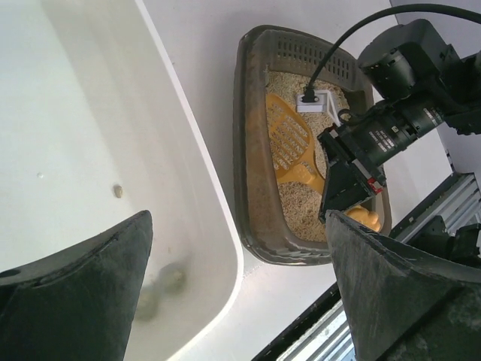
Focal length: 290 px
**Which half of the photo, right or left, would you crop off to keep the part of the white tub @ (74,112)?
A: left
B: right**
B

**Measured horizontally, which side edge of the photo is a longer distance from the white tub @ (74,112): right or left?
A: left
B: right**
B

**In the camera's view, which way, right or left, should the orange slotted scoop @ (288,139) be pushed to move it toward the gripper?
A: right
B: left**
B

